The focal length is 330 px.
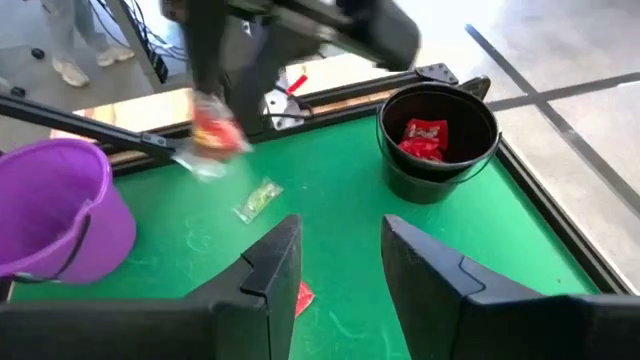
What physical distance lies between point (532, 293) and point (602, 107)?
7.334ft

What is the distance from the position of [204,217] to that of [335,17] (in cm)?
37.8

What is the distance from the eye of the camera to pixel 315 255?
1.424 feet

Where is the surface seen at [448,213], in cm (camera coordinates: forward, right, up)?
(46.3, 18.5, -5.0)

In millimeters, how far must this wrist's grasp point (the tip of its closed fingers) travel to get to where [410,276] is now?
31

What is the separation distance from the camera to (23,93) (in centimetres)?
189.7

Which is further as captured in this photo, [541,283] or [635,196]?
[635,196]

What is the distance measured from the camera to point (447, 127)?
0.461 metres

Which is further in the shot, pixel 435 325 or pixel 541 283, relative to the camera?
pixel 541 283

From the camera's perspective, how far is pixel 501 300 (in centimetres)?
5.5

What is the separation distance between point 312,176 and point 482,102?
0.258 metres

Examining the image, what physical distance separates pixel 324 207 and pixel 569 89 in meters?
1.986

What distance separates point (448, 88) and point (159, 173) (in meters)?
0.456

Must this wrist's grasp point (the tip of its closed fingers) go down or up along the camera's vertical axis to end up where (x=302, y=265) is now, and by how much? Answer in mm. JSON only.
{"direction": "down", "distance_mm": 96}

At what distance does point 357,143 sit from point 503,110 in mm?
1516

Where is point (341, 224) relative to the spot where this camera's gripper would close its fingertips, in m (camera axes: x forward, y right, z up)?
(0.350, 0.022, -0.046)

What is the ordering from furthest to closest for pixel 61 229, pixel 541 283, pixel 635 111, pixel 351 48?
pixel 635 111 > pixel 61 229 > pixel 541 283 > pixel 351 48

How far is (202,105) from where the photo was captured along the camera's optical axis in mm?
157

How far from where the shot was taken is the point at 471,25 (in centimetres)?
219.0

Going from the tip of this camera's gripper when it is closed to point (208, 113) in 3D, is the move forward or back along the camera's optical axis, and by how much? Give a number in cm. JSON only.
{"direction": "forward", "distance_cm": 5.0}

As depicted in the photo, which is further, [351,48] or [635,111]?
[635,111]

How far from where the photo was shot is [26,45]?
2182mm

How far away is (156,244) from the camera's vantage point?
45.0cm

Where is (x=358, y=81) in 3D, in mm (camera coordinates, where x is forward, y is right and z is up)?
(617, 76, 184)

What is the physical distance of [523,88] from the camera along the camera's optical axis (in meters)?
1.807

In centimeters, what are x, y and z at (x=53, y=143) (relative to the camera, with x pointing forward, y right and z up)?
(38.7, -31.9, 4.2)

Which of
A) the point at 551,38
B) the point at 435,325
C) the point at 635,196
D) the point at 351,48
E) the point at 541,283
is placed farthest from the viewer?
the point at 551,38
